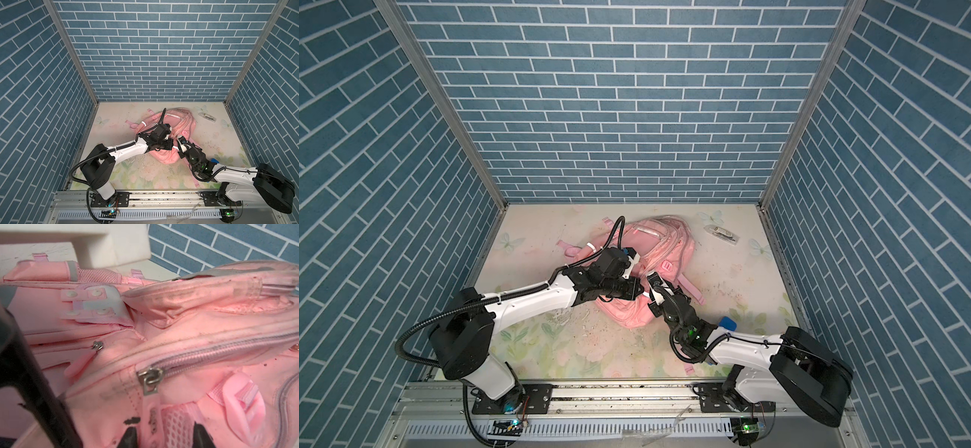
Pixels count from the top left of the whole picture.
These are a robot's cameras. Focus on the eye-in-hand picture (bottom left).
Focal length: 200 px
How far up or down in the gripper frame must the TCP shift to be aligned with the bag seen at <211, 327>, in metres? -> 0.032 m up
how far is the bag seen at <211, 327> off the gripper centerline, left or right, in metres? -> 0.031 m to the right
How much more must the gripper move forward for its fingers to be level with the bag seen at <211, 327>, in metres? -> 0.042 m
